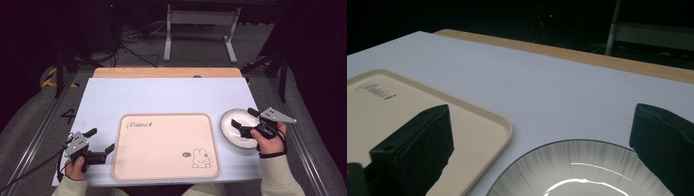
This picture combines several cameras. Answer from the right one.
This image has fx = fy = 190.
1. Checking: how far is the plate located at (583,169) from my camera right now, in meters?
0.196 m
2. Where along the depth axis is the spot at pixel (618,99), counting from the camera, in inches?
12.0 in
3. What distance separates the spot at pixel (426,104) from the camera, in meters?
0.314 m
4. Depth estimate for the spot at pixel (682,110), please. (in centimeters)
27.5 cm
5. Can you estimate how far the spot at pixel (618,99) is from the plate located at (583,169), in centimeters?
15.8 cm
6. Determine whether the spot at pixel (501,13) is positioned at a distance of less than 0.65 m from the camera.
no
